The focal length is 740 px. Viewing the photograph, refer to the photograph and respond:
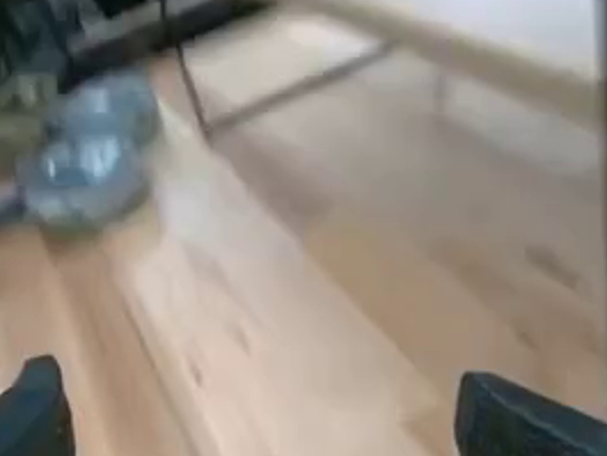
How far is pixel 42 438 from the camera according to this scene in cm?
8.2

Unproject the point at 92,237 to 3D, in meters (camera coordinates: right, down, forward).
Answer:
(-0.136, 0.006, 0.465)

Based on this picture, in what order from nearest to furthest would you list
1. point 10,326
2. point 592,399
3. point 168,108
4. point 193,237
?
point 592,399, point 10,326, point 193,237, point 168,108

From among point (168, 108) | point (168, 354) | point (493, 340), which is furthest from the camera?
point (168, 108)

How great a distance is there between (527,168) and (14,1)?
497 mm

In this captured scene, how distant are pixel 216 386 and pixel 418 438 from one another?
94mm

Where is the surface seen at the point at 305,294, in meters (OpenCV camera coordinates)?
(0.000, 0.033, 0.369)

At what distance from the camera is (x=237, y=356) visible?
1.122ft

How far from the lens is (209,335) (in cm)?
35.9

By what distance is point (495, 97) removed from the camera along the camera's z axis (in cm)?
49.6

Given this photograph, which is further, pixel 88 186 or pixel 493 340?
pixel 88 186

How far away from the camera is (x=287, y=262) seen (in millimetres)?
397

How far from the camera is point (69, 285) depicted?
42.5 cm

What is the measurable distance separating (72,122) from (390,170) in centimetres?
25.0

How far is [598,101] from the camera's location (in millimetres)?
167

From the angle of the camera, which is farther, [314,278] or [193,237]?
[193,237]

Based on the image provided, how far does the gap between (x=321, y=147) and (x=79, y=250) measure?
0.17 metres

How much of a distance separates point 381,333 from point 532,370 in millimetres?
66

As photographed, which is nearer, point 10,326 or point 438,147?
point 10,326

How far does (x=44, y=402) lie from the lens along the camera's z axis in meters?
0.09

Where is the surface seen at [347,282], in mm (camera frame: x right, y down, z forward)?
(20, 28, 371)

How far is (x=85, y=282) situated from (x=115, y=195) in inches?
2.86

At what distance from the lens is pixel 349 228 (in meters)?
0.41
